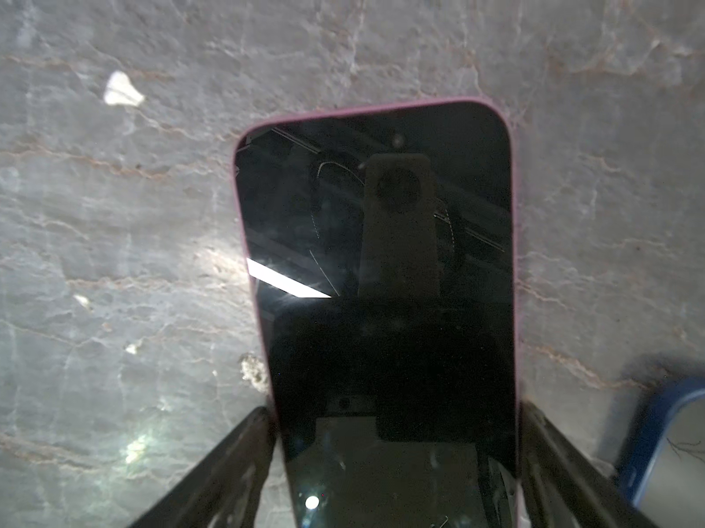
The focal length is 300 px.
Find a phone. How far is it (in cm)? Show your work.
Position in the image: (420, 312)
Edges: (258, 317), (513, 312)
Size in the image = √((513 - 258)² + (317 - 312)²) = 255 px
Physical size ≈ 7.4 cm
Depth = focal length × physical size / size in the image = 300 × 7.4 / 255 = 8.7 cm
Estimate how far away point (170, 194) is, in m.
0.086
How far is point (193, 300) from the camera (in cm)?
9.1
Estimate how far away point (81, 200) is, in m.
0.086
